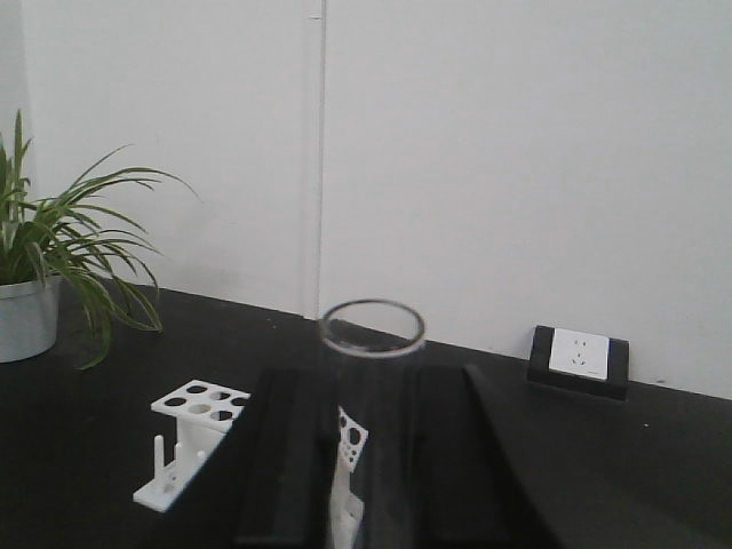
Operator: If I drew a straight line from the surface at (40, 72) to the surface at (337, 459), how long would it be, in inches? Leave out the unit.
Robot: 57.7
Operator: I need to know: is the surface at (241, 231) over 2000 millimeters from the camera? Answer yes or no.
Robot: no
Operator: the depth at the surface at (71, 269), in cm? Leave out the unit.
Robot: 87.4
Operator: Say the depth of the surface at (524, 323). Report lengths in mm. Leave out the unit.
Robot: 1007
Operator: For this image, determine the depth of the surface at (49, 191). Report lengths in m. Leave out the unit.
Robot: 1.349
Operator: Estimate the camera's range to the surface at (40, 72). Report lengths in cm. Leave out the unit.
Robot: 128.3
